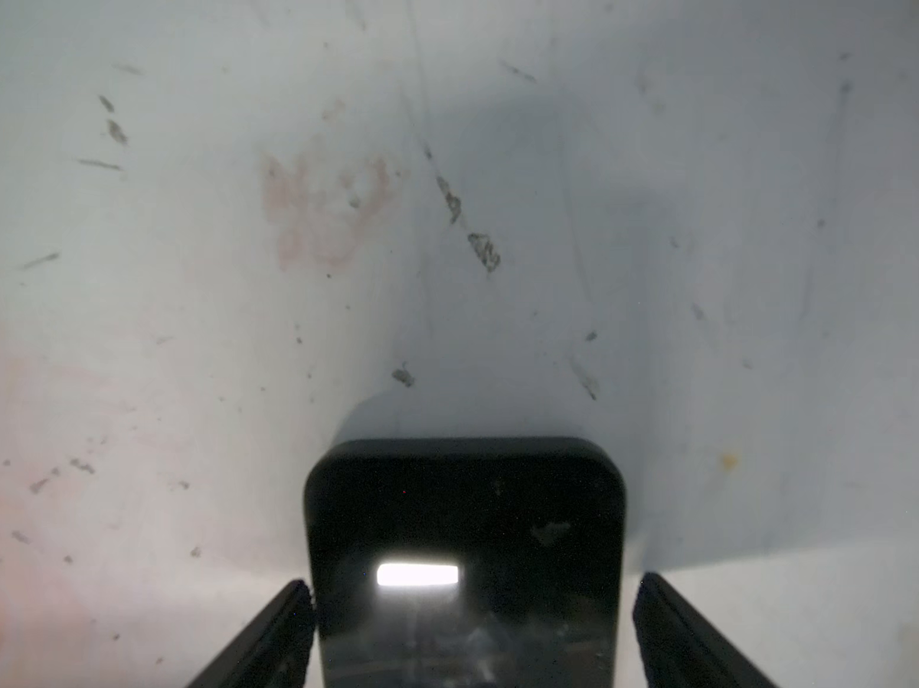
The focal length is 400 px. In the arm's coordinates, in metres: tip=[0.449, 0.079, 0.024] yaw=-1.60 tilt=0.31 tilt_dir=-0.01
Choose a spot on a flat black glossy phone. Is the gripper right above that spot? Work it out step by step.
Flat black glossy phone: pixel (466, 508)
Where the gripper would land: (466, 593)
Error right in the picture: about -0.001 m
Error up in the picture: about 0.021 m
Picture right, in the arm's axes = (cos(yaw), sin(yaw)) = (cos(-1.60), sin(-1.60)) = (-0.029, -1.000)
Picture up, in the arm's axes = (-sin(yaw), cos(yaw)) = (1.000, -0.029)
Move = error right * picture right + error up * picture up = -0.001 * (-0.029, -1.000) + 0.021 * (1.000, -0.029) = (0.021, 0.000) m
New position = tip + move = (0.449, 0.079) + (0.021, 0.000) = (0.470, 0.079) m
Distance to move = sqrt(0.021^2 + 0.000^2) = 0.021 m
Lined up (within 0.02 m)? 0.021 >= 0.02, so no
